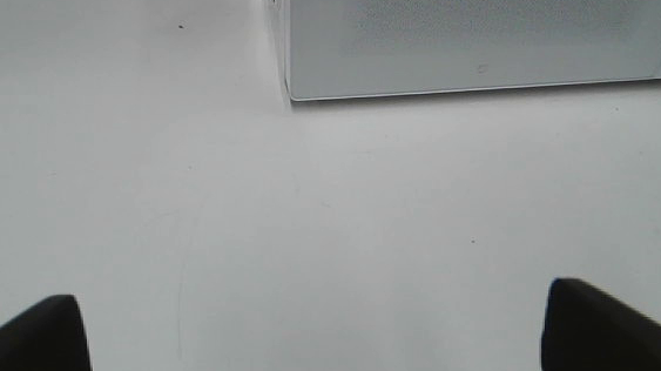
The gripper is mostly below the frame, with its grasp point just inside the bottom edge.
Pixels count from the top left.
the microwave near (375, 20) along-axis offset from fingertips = 392 mm.
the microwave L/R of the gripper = Right.
